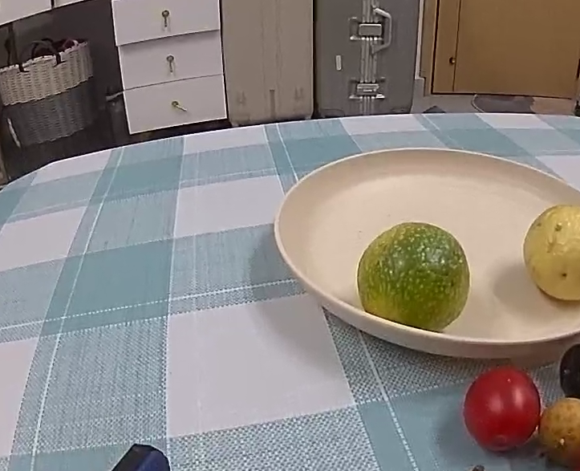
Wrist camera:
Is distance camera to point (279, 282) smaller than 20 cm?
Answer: No
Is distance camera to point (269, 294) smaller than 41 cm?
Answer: Yes
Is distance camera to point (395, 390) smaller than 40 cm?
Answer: Yes
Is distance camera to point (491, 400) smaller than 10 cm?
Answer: No
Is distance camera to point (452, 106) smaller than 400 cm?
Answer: Yes
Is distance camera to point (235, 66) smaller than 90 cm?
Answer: No
